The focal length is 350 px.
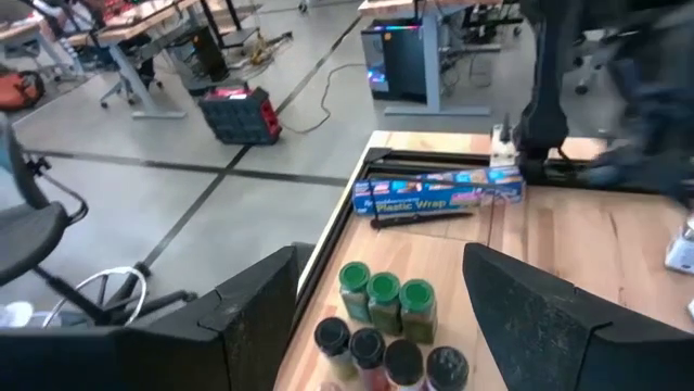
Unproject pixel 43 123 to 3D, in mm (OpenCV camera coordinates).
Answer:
(-3436, -845, 3909)

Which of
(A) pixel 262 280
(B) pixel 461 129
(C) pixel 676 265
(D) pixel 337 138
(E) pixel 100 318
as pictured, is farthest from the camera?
(D) pixel 337 138

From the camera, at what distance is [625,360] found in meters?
0.051

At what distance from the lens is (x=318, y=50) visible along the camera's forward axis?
390.3 cm

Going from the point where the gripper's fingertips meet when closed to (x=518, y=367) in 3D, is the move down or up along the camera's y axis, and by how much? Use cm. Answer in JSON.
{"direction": "down", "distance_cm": 1.9}

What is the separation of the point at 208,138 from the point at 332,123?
1060 millimetres

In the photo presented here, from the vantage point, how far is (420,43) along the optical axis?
2.317 meters

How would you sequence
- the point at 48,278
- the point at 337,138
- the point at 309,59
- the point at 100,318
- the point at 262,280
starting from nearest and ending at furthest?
1. the point at 262,280
2. the point at 48,278
3. the point at 100,318
4. the point at 337,138
5. the point at 309,59

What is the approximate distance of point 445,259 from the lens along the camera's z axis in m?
0.605

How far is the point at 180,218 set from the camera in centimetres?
219.0

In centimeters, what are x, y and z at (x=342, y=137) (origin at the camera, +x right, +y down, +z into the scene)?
(-5.0, -43.7, 252.6)

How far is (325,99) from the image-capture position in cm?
300.7

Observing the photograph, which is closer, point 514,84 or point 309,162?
point 309,162

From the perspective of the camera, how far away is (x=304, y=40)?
13.911 feet

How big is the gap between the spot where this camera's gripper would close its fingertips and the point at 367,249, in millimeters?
606

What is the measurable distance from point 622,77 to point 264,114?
2362mm

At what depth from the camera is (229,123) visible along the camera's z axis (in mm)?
2612

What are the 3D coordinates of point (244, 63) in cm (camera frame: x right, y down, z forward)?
(-120.6, -155.3, 403.3)

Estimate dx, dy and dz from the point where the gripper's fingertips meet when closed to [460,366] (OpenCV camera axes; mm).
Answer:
(108, 159, 260)

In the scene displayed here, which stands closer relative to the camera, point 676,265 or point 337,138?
point 676,265

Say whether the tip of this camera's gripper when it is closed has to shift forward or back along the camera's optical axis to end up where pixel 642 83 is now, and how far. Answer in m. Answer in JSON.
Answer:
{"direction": "forward", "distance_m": 0.214}

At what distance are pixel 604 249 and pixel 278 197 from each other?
180.2cm

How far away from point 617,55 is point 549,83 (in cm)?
27.6

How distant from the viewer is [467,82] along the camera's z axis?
2.709 m

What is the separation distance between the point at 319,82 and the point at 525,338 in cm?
341.7

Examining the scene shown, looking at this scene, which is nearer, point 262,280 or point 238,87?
point 262,280

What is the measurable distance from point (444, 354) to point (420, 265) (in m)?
0.229
